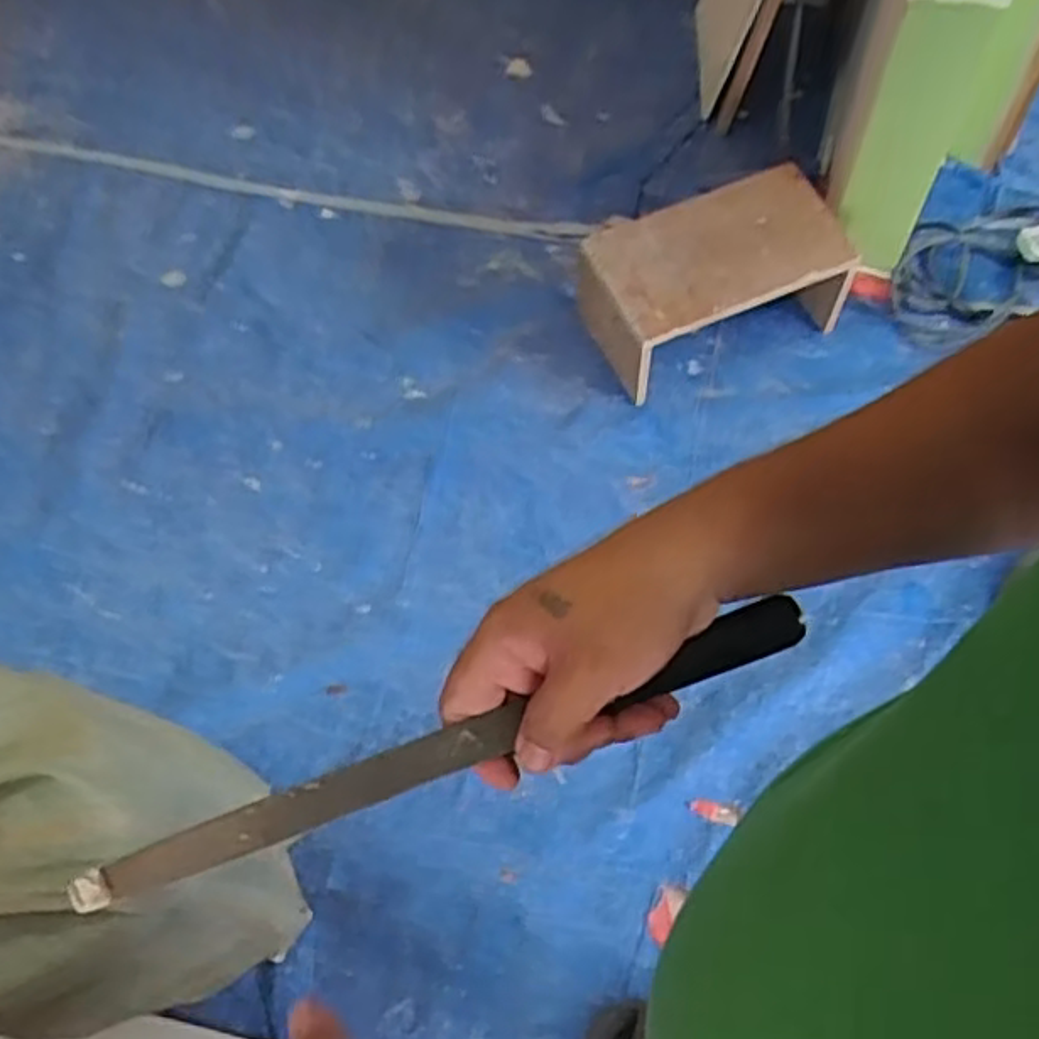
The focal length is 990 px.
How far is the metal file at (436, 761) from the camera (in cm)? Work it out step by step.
Endpoints: (73, 906), (803, 613)
Physical span ≈ 33.7 cm
Apparent span = √((803 - 73)² + (906 - 613)²) = 787 px
Depth = focal length · physical span / apparent span = 990 · 33.7 / 787 = 42.4 cm
